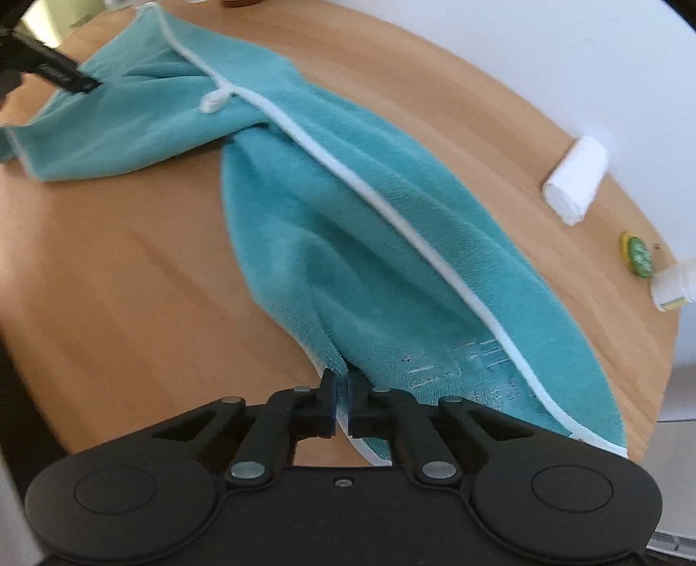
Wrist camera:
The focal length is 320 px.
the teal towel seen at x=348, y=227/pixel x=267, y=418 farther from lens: the teal towel seen at x=348, y=227
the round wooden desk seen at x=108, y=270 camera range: 19.5cm
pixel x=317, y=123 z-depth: 18.6cm
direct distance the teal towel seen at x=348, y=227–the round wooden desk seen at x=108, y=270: 17.9cm
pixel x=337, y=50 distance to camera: 27.8cm
